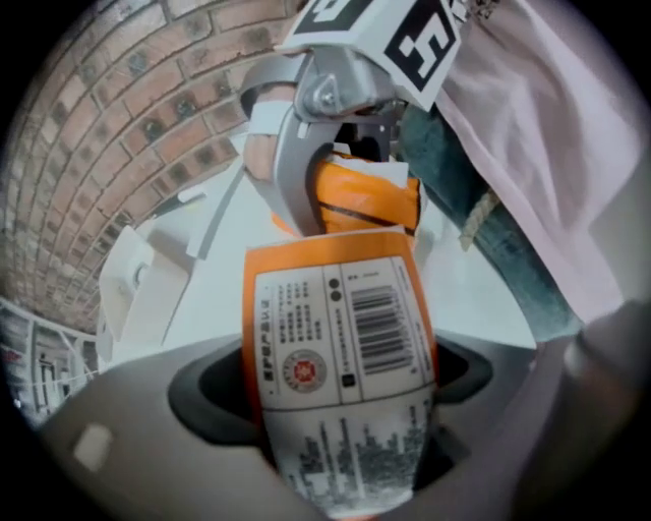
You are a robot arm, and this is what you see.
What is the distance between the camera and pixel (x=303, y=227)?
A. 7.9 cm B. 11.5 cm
B.

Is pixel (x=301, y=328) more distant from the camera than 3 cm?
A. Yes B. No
A.

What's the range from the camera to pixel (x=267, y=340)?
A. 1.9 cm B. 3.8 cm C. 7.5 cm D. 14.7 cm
C.

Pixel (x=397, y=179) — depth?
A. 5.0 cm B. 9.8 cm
B.

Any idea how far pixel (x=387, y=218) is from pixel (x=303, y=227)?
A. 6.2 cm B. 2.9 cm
A.

